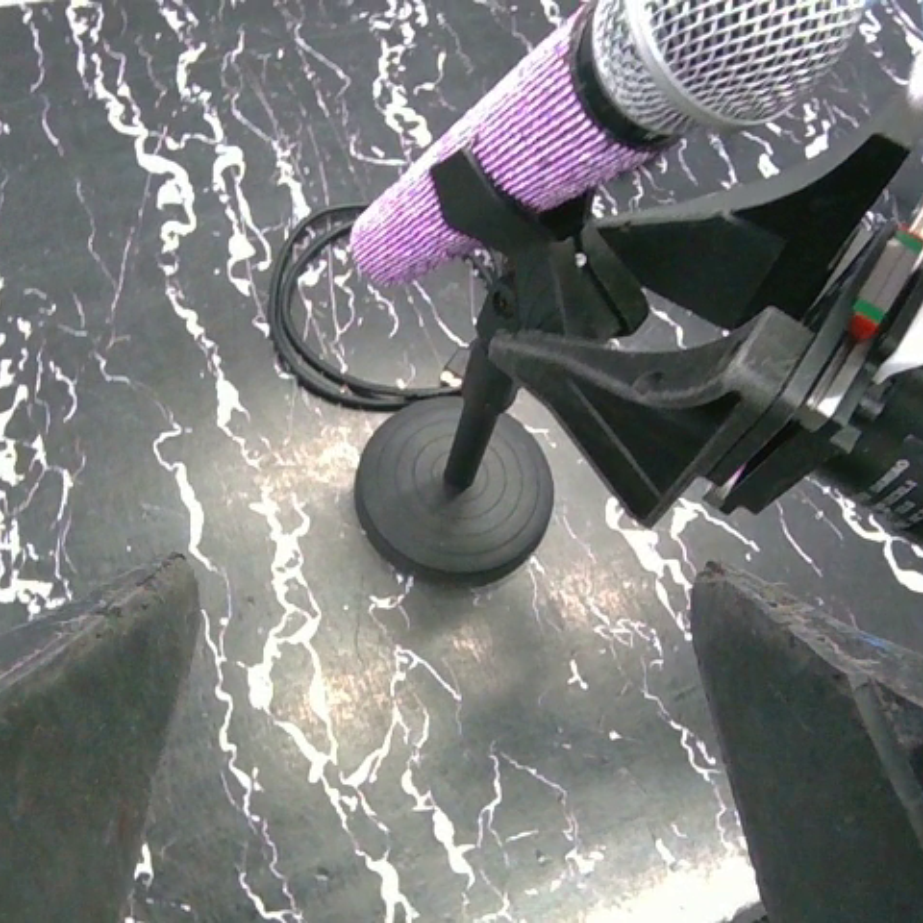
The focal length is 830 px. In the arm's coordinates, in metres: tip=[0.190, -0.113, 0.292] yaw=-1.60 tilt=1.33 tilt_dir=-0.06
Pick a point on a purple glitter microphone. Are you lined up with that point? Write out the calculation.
Purple glitter microphone: at (522, 164)
Where the gripper would land if lowered vertically: (362, 759)
Offset right in the picture ≈ 0.024 m
Offset up in the picture ≈ 0.132 m
Picture right, in the arm's axes = (cos(yaw), sin(yaw)) = (cos(-1.60), sin(-1.60)) = (-0.029, -1.000)
Picture up, in the arm's axes = (-sin(yaw), cos(yaw)) = (1.000, -0.029)
Move = offset right * picture right + offset up * picture up = 0.024 * (-0.029, -1.000) + 0.132 * (1.000, -0.029) = (0.131, -0.028) m
New position = tip + move = (0.190, -0.113) + (0.131, -0.028) = (0.321, -0.141) m
Distance to move = sqrt(0.131^2 + (-0.028)^2) = 0.134 m
Lined up (within 0.02 m)? 0.134 >= 0.02, so no
